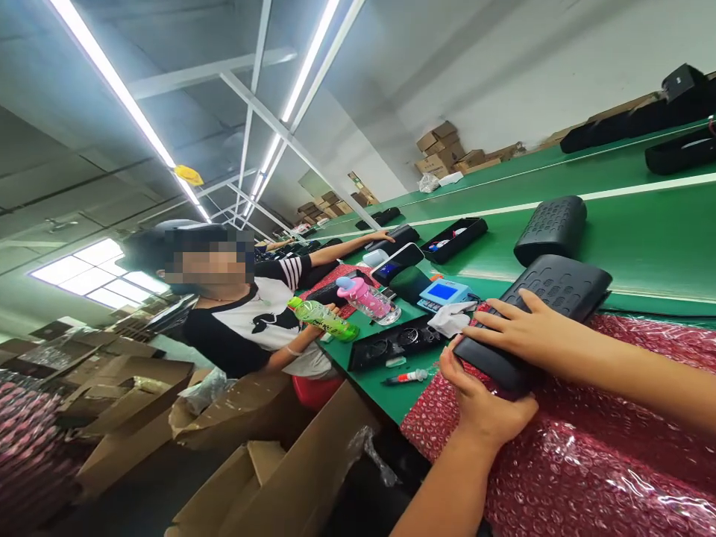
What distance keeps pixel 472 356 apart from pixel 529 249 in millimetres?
322

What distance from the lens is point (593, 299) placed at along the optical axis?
0.24 m

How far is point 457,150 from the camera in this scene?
132.78 inches

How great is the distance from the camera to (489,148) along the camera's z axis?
141.83 inches

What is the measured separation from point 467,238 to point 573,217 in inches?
11.38

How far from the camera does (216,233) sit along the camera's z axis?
761 mm

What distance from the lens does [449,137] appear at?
3.19 metres

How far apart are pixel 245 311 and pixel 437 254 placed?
24.72 inches

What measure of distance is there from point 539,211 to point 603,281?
31.5 cm

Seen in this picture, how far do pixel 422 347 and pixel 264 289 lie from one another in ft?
2.10

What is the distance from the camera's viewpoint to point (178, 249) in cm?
69.1

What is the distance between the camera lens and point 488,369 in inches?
9.39

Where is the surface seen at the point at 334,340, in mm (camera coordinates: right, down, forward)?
(-61, 273, 694)

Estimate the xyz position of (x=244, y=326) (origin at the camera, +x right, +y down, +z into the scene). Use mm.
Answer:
(-327, 228, 771)

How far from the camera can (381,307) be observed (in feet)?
1.84

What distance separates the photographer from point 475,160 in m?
3.25

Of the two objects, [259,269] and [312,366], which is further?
[259,269]

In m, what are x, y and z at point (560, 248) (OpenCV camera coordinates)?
(0.374, -0.050, 0.376)

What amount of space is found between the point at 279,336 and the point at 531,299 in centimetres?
77.1
